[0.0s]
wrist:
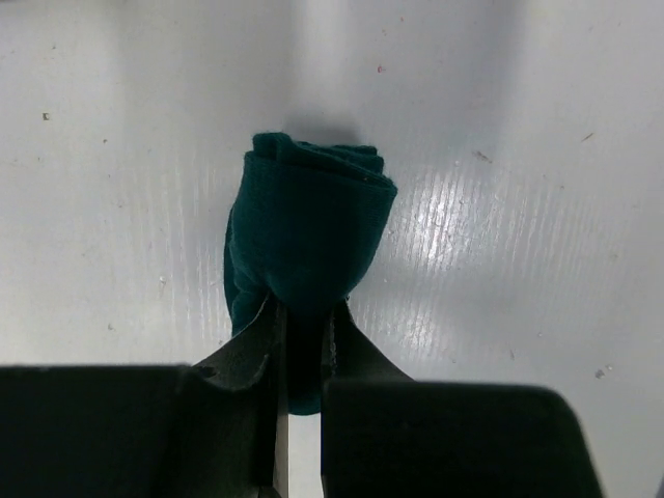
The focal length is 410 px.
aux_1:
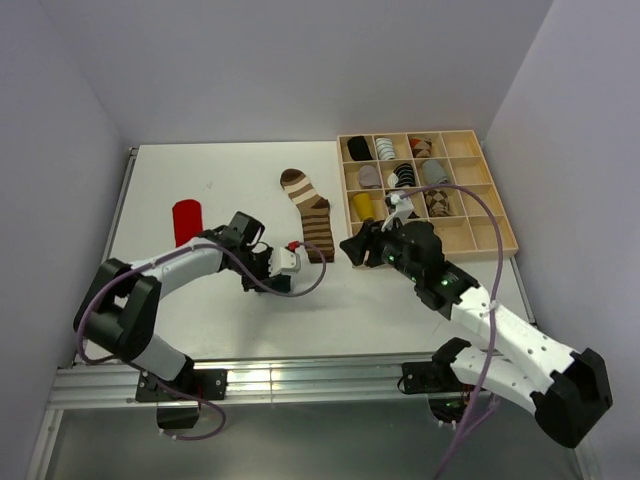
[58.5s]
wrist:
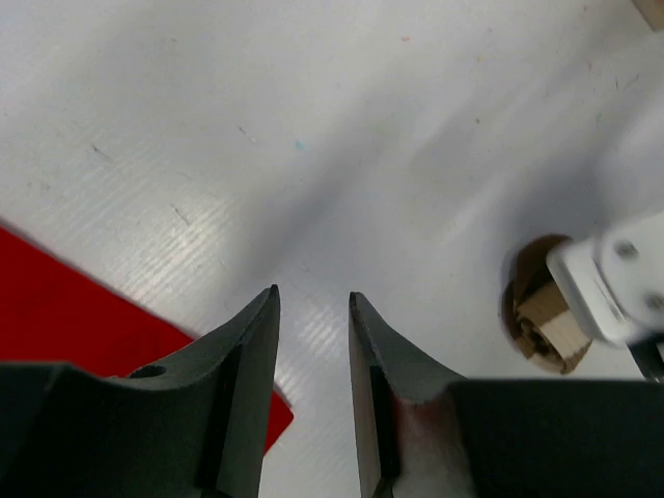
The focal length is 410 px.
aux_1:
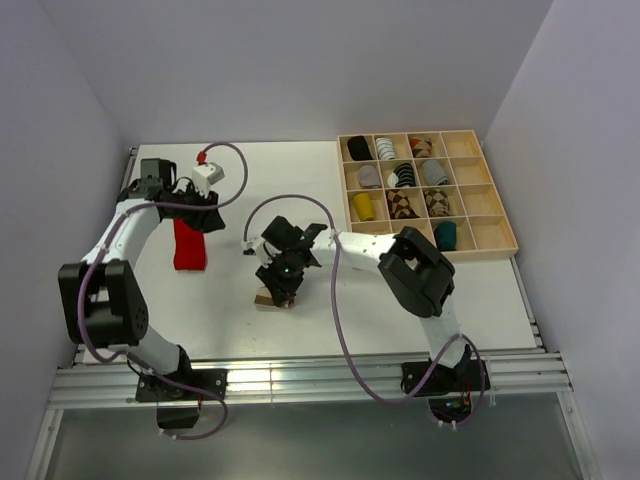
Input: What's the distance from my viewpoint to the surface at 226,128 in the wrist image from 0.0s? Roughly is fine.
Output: 150 millimeters.
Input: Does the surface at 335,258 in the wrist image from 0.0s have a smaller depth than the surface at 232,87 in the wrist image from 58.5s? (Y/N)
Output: Y.
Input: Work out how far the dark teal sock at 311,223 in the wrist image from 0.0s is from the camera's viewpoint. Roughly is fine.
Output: 117 millimeters.
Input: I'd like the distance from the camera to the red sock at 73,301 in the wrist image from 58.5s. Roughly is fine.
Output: 238 millimeters.
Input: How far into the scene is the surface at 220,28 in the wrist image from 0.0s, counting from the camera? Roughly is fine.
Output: 140 millimeters.
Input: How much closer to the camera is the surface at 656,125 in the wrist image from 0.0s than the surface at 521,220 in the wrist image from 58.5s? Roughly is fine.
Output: 152 millimeters.
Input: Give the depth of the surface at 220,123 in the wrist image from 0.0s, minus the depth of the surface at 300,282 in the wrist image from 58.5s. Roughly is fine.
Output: -121 millimeters.
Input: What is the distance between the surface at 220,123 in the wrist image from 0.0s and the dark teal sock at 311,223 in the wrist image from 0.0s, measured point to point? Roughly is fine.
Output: 62 millimeters.
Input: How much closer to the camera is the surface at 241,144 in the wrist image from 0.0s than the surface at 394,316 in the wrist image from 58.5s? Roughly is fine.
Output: 133 millimeters.
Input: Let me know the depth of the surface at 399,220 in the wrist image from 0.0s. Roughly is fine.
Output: 160 millimeters.
